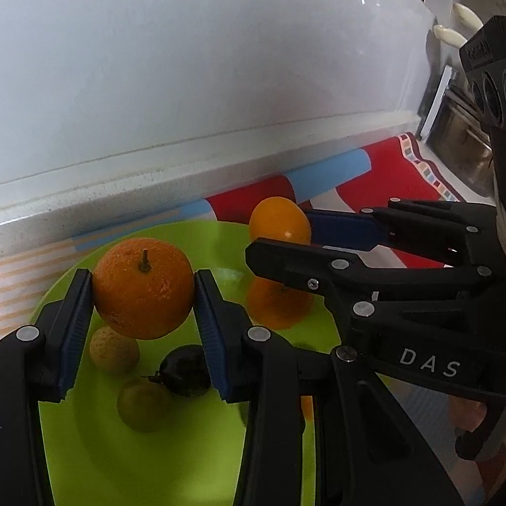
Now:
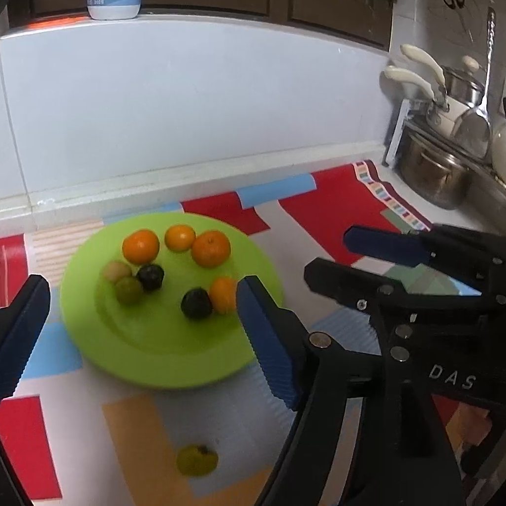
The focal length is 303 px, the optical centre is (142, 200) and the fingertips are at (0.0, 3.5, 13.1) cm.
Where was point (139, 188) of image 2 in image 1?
[137, 179]
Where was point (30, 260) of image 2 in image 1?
out of view
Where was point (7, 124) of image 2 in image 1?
out of view
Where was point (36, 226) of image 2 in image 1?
out of view
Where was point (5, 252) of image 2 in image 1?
out of view
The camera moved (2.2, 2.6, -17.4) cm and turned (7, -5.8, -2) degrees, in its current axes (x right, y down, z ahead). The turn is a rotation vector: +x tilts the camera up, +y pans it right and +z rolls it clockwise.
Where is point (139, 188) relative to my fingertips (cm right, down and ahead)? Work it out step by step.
Same point in image 1: (137, 179)
Lens distortion: small
Corrected for the turn = (137, 179) rotated by (-7, 5.8, 2) degrees = (168, 216)
Parallax in x = 168 - 139 = 29 px
Pixels from centre = 168 - 142 = 26 px
Depth = (focal length × move right - pixels from centre × move ahead) / parallax = (303 × 2.2 - 26 × (-17.4)) / 29 = (666.6 - (-452.4)) / 29 = 1119 / 29 = 38.6 cm
Right of the camera = (x - centre x) × depth / focal length = (139 - 142) × 38.6 / 303 = -0.4 cm
Down from the camera = (y - centre y) × depth / focal length = (188 - 200) × 38.6 / 303 = -1.5 cm
Offset = (right, down, depth) - fingertips = (-0.4, -1.5, 38.6) - (0.0, 3.5, 13.1) = (-0.4, -5.0, 25.5) cm
Between the fingers? no
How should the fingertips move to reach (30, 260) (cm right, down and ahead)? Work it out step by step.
Same point in image 1: out of view, so can't triangulate
Depth ≈ 32.7 cm
Right of the camera ≈ -12.9 cm
Down from the camera ≈ 6.9 cm
Offset = (right, down, depth) - fingertips = (-12.9, 6.9, 32.7) - (0.0, 3.5, 13.1) = (-12.9, 3.4, 19.6) cm
Between the fingers? no
